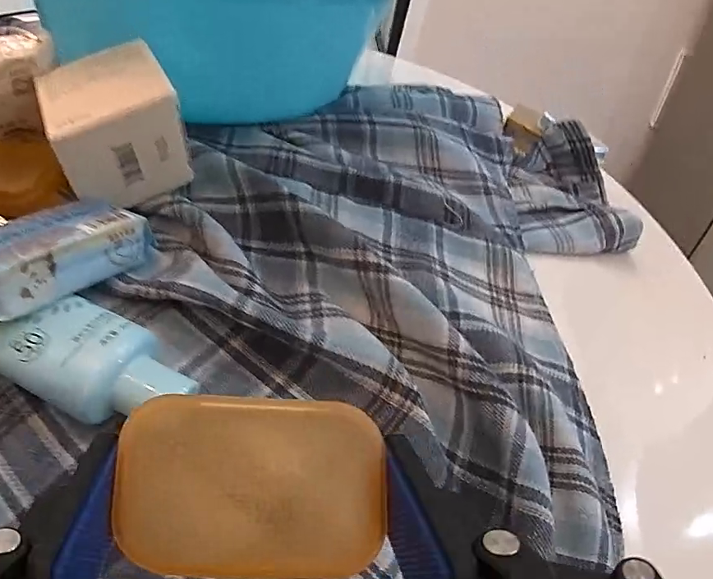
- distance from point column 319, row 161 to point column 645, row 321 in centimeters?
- 23.1 cm
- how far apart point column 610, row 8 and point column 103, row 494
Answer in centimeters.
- 178.6 cm
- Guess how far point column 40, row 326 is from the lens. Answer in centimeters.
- 15.5 cm
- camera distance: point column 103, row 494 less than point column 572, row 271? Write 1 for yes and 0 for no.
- 1
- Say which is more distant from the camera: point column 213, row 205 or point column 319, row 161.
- point column 319, row 161
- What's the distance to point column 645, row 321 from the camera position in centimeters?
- 29.2 cm
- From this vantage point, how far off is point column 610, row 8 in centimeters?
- 130.1 cm
